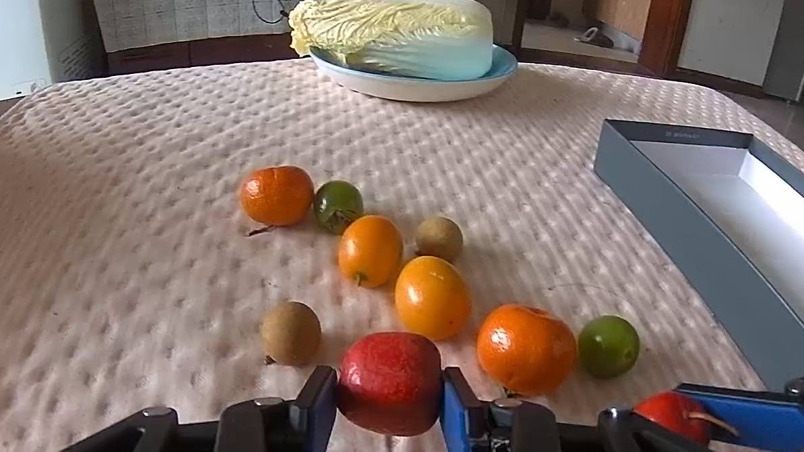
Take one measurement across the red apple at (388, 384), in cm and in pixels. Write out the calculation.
True size ≈ 2.9 cm
Opposite edges: (387, 434), (391, 332)
Apparent size = √((391 − 387)² + (434 − 332)²) = 102 px
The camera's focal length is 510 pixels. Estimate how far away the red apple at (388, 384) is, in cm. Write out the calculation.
Depth = focal length × true size / apparent size = 510 × 2.9 / 102 = 14.5 cm
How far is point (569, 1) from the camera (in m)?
3.132
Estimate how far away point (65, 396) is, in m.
0.174
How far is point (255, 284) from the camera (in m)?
0.237
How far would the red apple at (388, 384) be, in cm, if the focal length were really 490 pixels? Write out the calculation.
Depth = focal length × true size / apparent size = 490 × 2.9 / 102 = 13.9 cm
